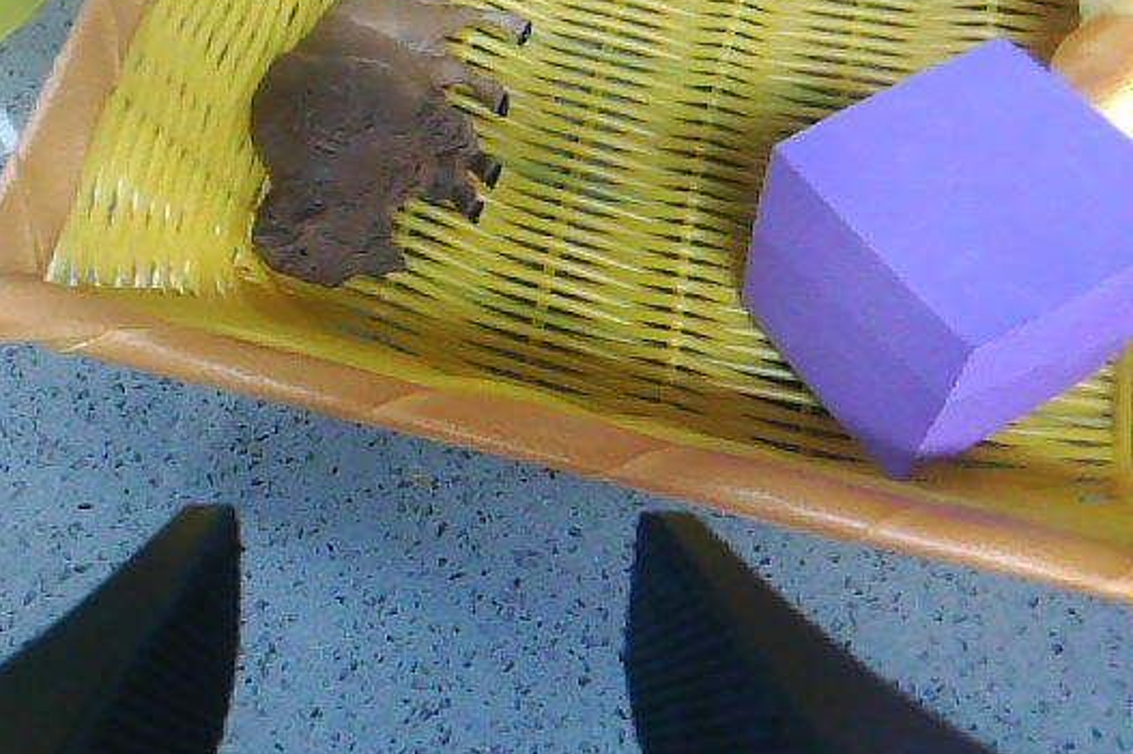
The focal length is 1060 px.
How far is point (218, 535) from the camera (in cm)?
11.0
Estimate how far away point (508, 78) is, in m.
0.297
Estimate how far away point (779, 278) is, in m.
0.245
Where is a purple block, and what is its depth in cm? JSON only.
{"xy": [940, 273], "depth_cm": 20.3}
